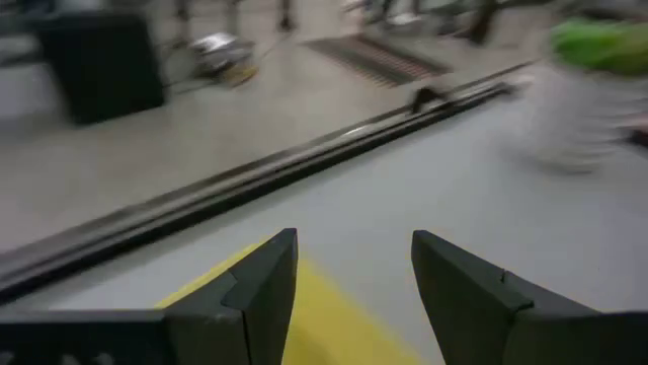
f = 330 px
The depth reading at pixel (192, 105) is 7.4 feet.
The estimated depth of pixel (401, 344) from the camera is 0.8 feet.
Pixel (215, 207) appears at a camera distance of 1.0 feet.
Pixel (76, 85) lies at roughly 6.2 feet from the camera.
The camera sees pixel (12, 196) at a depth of 4.9 feet.
